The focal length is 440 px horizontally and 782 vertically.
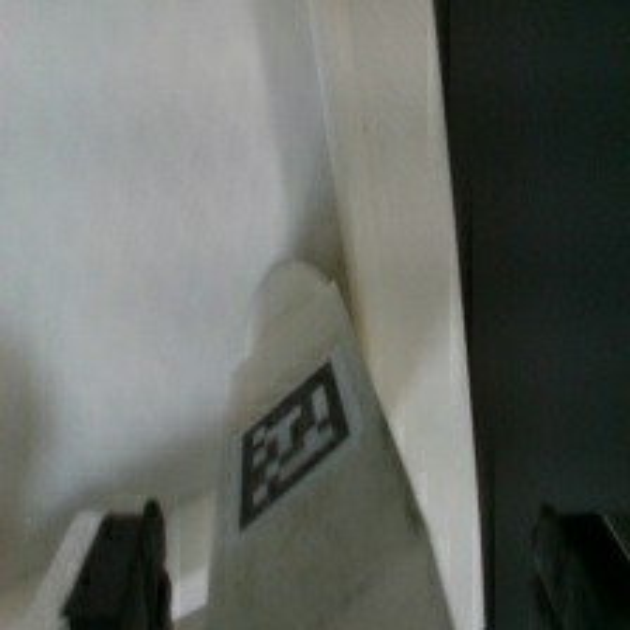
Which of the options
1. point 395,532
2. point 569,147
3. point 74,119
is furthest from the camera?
point 569,147

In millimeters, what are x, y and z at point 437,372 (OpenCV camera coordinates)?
(33, 10, 126)

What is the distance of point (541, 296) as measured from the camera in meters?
0.16

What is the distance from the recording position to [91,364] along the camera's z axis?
0.14 metres

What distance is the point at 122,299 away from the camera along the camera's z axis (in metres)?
0.14

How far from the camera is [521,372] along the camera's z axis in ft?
0.52

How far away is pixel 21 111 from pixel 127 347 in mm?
47

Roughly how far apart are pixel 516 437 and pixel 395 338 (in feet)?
0.23

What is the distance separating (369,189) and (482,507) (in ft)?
0.30

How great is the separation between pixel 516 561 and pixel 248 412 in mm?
125

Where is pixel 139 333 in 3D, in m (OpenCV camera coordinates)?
(-0.056, 0.004, 0.137)

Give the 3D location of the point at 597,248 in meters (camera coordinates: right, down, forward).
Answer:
(0.097, -0.012, 0.156)

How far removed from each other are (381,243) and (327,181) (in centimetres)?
2.7

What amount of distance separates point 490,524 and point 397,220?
0.09m

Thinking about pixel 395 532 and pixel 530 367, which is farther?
pixel 530 367

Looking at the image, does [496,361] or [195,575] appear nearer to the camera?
[195,575]

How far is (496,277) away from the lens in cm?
15.3

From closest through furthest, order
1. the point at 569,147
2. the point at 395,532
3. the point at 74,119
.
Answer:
the point at 395,532
the point at 74,119
the point at 569,147

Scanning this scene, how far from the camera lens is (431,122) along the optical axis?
0.376ft

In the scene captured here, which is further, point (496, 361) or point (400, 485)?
point (496, 361)

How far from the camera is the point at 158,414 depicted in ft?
0.47

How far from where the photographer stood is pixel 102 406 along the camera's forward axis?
13.9 centimetres

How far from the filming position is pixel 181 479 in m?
0.15
